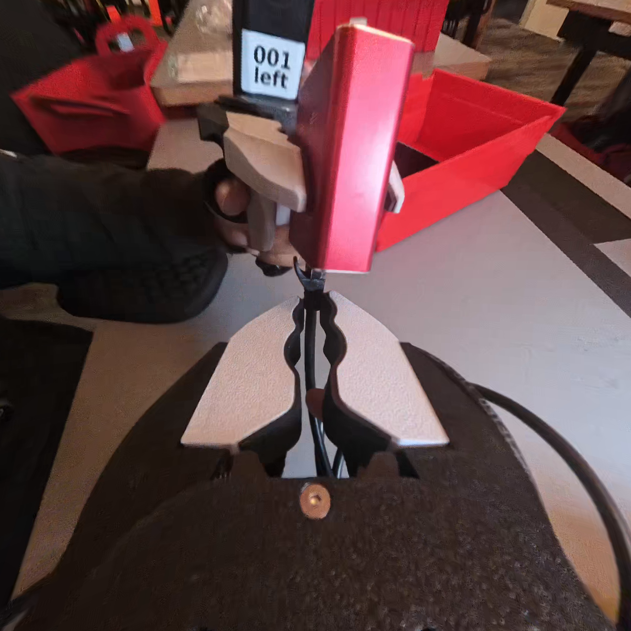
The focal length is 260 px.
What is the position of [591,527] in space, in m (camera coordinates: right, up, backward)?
(0.194, -0.149, -0.186)

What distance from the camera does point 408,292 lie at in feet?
0.991

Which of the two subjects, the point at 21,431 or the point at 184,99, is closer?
the point at 21,431

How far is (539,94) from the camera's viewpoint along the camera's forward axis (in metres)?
2.532

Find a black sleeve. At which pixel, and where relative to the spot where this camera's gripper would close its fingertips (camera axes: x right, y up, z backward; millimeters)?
(102, 211), offset (-199, 89, -104)

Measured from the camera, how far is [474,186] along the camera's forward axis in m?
0.345

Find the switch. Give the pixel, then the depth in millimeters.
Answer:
[344,153], 77 millimeters

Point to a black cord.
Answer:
[310, 344]

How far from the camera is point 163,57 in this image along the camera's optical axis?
0.652 m

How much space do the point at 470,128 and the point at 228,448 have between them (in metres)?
0.551

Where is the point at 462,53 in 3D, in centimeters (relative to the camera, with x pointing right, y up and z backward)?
(35.5, 63.3, -64.0)

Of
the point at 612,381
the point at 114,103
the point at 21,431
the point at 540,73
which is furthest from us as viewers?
the point at 540,73

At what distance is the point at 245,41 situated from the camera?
158mm

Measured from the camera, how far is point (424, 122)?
472 millimetres

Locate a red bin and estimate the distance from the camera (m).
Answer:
(478, 153), 0.285 m

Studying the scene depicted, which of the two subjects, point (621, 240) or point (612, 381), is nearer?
point (612, 381)

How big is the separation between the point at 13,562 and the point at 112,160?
0.671 meters

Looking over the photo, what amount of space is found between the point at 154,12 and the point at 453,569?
18.905ft

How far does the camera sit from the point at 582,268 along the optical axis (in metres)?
0.320

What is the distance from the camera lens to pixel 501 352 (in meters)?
0.261

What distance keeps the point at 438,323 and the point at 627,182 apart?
2241 millimetres
